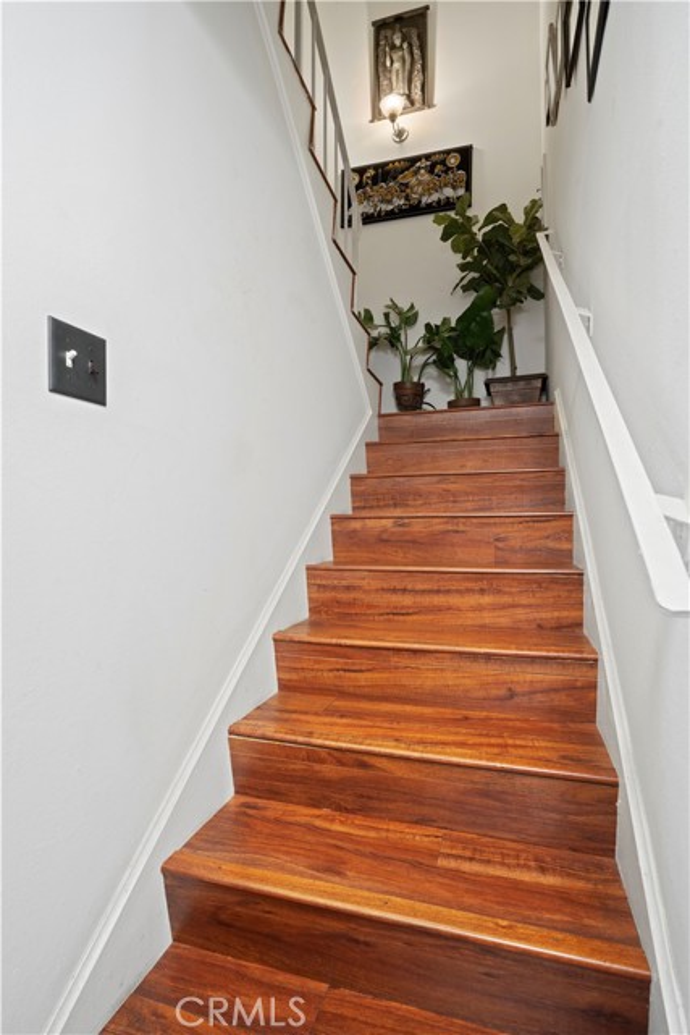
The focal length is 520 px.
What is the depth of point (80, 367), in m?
0.840
